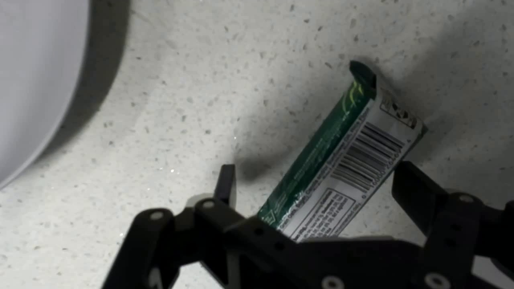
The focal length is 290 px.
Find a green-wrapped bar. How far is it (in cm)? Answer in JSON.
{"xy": [345, 160], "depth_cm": 14.3}
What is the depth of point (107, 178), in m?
0.160
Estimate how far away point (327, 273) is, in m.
0.071
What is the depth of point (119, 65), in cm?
13.6
